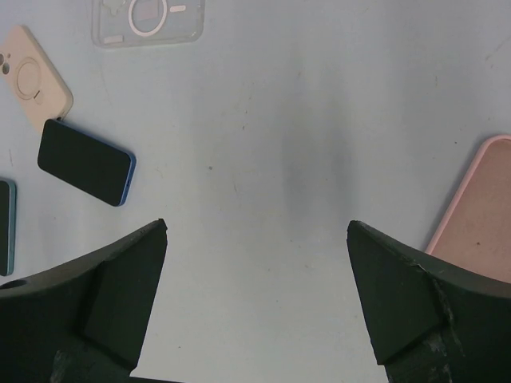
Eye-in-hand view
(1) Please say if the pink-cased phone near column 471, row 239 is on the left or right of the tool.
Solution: Right, judging by the image.
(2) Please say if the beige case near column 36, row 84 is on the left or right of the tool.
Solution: Left, judging by the image.
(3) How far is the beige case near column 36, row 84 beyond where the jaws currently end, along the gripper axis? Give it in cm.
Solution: That'd be 30.2 cm.
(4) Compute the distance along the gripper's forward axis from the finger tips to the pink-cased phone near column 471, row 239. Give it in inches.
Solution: Roughly 2.0 in ahead of the tips.
